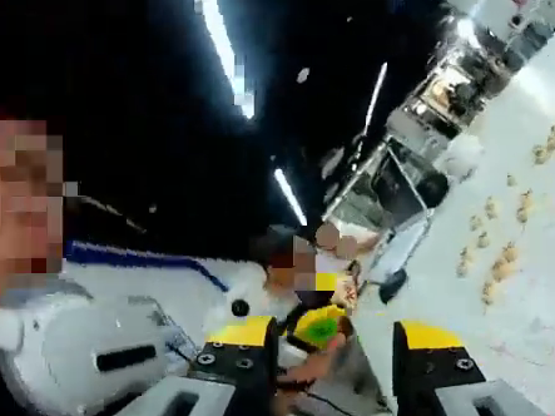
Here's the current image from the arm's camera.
### What's the camera depth reading for the surface at (x=238, y=109), in metres? Answer in JSON.
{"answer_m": 2.9}

### camera to the surface at (x=368, y=137) longer than camera to the surface at (x=257, y=353)? Answer in JSON.
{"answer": true}

### What's the range from the camera to the surface at (x=518, y=43), in metres? Answer in JSON.
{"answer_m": 2.0}

### Compared with the surface at (x=472, y=57), is the surface at (x=273, y=28) closer to the camera? Answer in JSON.
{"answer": true}

### how far away is the surface at (x=280, y=87) from the camera in this shot
Answer in metres. Answer in JSON.
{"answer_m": 3.1}

